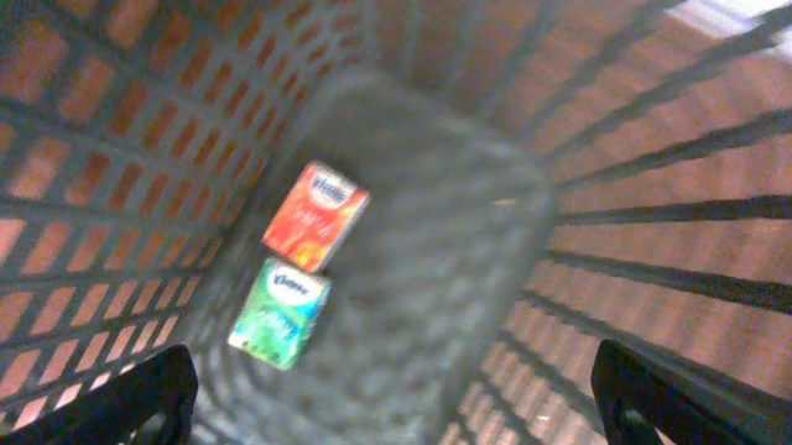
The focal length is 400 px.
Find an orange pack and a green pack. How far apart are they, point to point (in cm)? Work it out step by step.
Orange pack: at (317, 215), depth ~ 31.2 cm
Green pack: at (281, 313), depth ~ 30.6 cm
Difference in the image plane ~ 7.9 cm
Depth difference = 31.2 - 30.6 = 0.6 cm
Total distance = sqrt(difference in the image plane**2 + depth difference**2) = sqrt(7.9**2 + 0.6**2) = 7.9 cm
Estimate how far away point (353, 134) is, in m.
0.34
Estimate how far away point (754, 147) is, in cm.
16.5
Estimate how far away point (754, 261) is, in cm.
15.2
